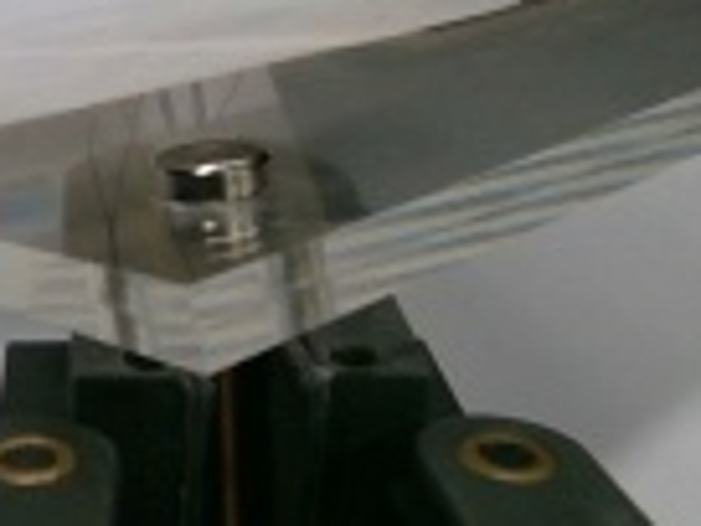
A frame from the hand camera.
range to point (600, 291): 0.334 meters.
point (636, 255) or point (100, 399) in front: Point (100, 399).
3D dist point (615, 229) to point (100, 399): 0.301 meters.
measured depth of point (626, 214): 0.369 meters.
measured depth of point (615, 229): 0.362 meters.
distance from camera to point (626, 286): 0.339 meters.
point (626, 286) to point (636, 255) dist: 0.018 meters.
